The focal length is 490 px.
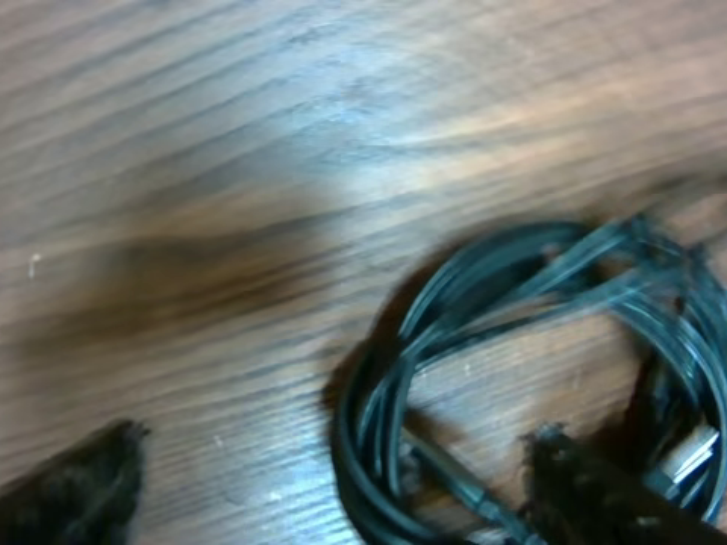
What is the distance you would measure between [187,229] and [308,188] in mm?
32

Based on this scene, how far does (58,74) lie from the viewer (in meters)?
0.112

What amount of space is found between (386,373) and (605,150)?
3.43 inches

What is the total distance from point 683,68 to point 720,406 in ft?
0.321

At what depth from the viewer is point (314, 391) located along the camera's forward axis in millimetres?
135

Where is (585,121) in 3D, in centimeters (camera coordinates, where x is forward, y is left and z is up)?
(13.8, -6.1, 4.2)

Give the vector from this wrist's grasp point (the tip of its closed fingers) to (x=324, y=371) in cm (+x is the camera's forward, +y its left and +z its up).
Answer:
(3.9, 0.6, 0.7)

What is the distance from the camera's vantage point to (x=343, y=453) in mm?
128

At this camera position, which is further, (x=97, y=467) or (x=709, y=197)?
(x=709, y=197)

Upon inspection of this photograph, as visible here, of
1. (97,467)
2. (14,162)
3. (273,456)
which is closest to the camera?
(97,467)

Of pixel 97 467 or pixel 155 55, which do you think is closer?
pixel 97 467

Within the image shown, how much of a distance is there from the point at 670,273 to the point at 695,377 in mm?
33

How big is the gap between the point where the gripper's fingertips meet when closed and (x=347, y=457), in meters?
0.035

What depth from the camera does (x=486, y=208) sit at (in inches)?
5.37

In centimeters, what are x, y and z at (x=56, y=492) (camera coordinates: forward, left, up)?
(6.5, 4.2, -3.0)

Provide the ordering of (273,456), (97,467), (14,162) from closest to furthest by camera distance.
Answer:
(97,467) → (14,162) → (273,456)

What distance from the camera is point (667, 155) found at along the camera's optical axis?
0.144 m

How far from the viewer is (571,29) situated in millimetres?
134

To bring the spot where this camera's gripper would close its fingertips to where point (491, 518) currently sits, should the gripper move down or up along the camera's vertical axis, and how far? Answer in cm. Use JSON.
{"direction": "down", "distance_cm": 3.9}

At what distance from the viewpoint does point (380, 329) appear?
0.445 ft

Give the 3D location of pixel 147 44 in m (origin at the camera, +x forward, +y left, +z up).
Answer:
(0.115, 0.052, 0.054)

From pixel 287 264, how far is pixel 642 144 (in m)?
0.106

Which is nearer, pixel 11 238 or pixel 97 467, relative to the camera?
pixel 97 467

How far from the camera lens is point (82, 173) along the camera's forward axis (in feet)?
0.381

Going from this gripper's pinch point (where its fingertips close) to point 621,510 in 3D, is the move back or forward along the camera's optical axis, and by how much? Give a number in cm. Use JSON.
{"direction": "back", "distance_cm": 2.8}

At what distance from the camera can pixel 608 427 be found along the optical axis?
0.154 m
